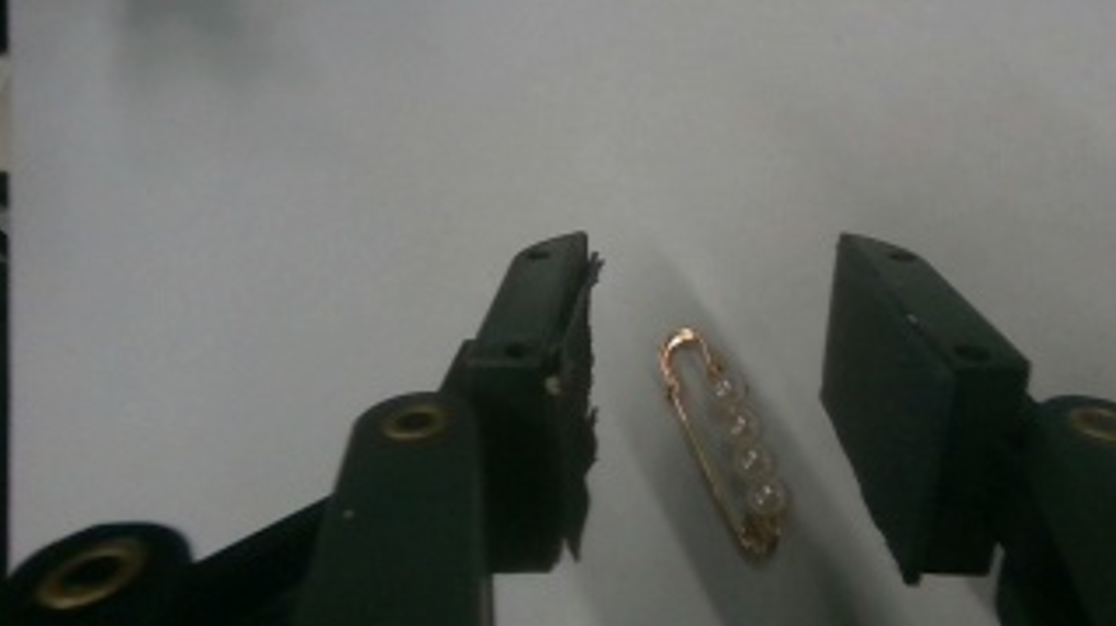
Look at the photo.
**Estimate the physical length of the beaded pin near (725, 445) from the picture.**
4.0 centimetres.

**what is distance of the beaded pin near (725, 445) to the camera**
12.2 centimetres.

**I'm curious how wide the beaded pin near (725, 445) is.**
1.2 centimetres.

